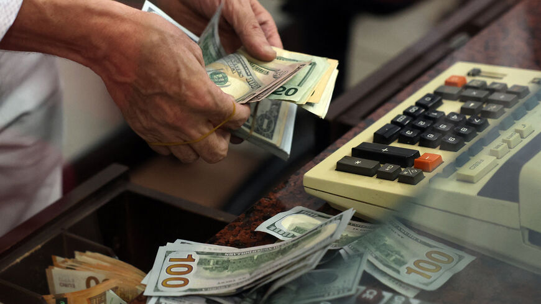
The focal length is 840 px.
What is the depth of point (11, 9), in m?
0.536
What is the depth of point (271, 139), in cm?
66.2
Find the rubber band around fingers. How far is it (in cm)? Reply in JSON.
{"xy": [201, 137], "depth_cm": 60.9}
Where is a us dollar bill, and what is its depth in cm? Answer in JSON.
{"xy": [234, 262], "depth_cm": 51.3}
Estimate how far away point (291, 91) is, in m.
0.625
